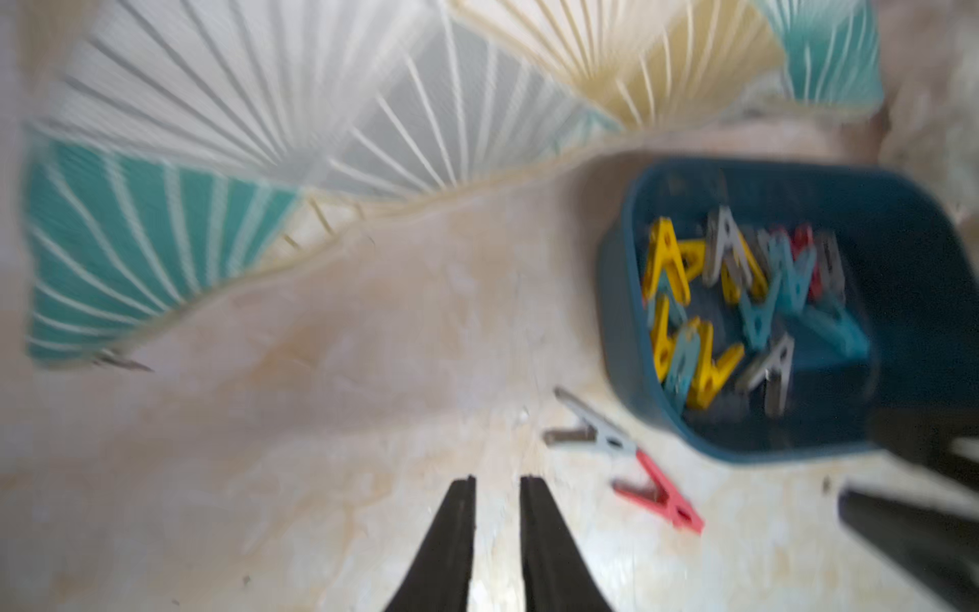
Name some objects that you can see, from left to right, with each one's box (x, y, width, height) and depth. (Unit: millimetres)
patterned fabric: [24, 0, 859, 363], 104 mm
gray clothespin: [543, 387, 94, 69], 212 mm
red clothespin: [612, 449, 93, 85], 213 mm
yellow clothespin: [642, 218, 49, 87], 233 mm
light blue clothespin: [647, 273, 41, 57], 239 mm
yellow clothespin: [650, 294, 26, 89], 231 mm
light blue clothespin: [663, 321, 38, 90], 222 mm
yellow clothespin: [678, 239, 28, 44], 252 mm
yellow clothespin: [687, 321, 58, 89], 231 mm
gray clothespin: [702, 207, 51, 80], 245 mm
yellow clothespin: [728, 230, 40, 74], 257 mm
gray clothespin: [735, 334, 59, 84], 241 mm
light blue clothespin: [738, 271, 45, 79], 248 mm
light blue clothespin: [767, 232, 49, 82], 255 mm
red clothespin: [790, 223, 32, 79], 277 mm
light blue clothespin: [798, 294, 71, 64], 259 mm
gray clothespin: [814, 232, 31, 72], 270 mm

